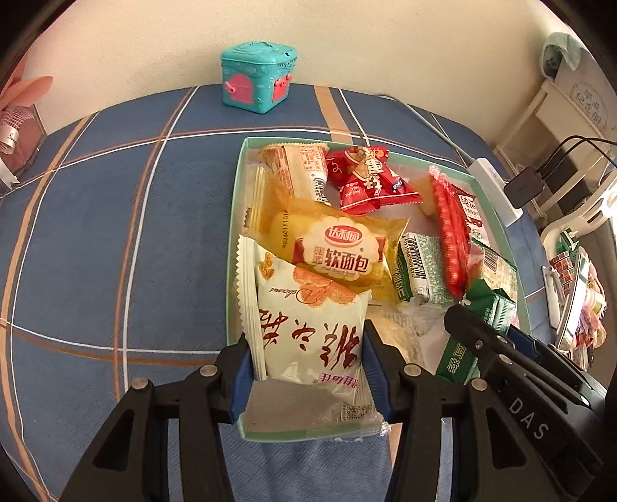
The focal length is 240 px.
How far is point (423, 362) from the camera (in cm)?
16.5
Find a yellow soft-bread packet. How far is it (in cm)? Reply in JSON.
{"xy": [350, 250], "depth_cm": 12.2}
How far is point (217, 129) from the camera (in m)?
0.229
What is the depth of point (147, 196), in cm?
18.0
